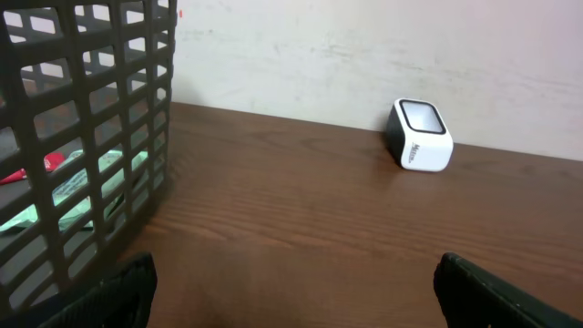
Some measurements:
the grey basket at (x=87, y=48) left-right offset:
Left 10.0 cm.
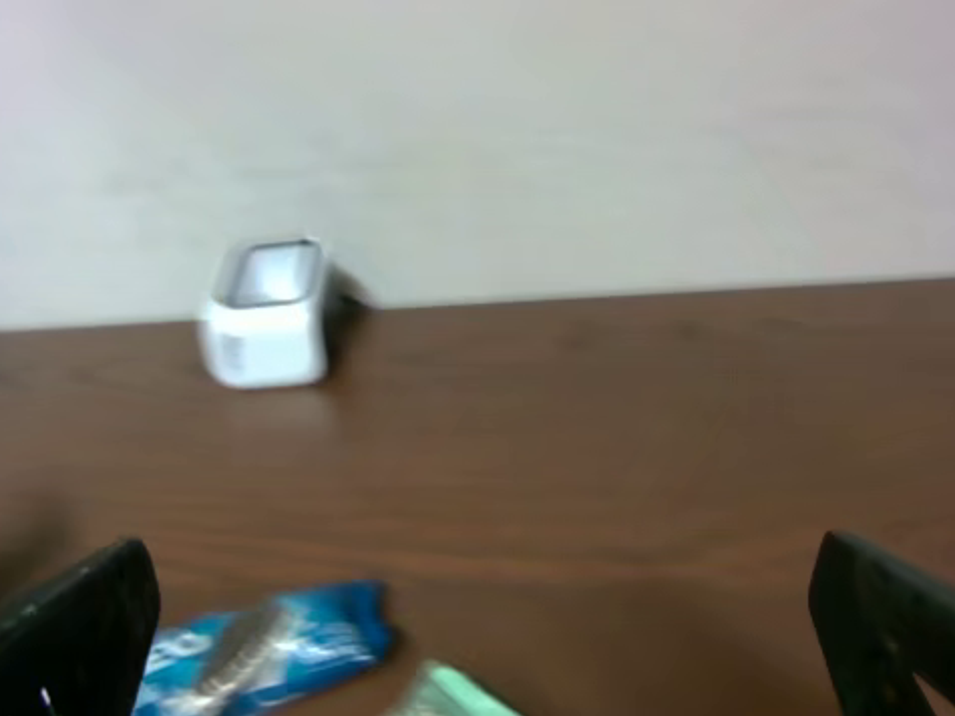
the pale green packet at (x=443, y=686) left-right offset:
Left 1.3 cm.
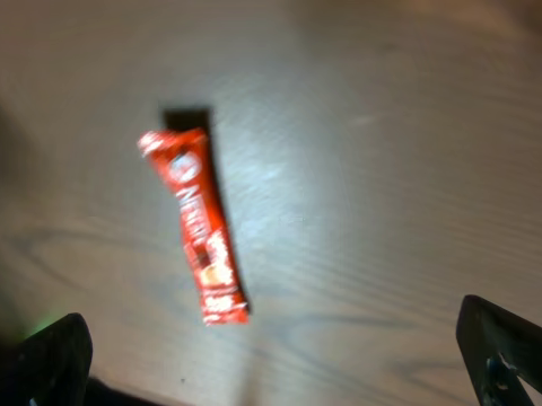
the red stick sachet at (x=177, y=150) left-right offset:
Left 4.7 cm.
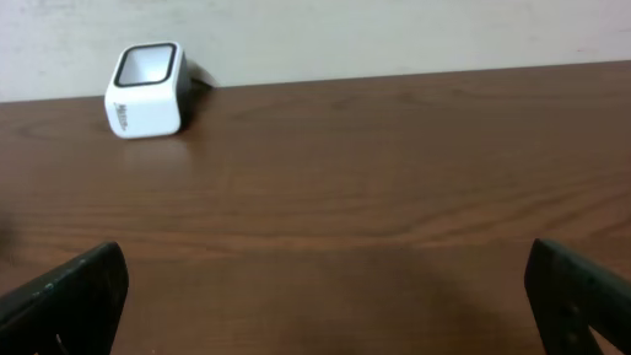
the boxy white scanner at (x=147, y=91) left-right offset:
Left 21.2 cm.
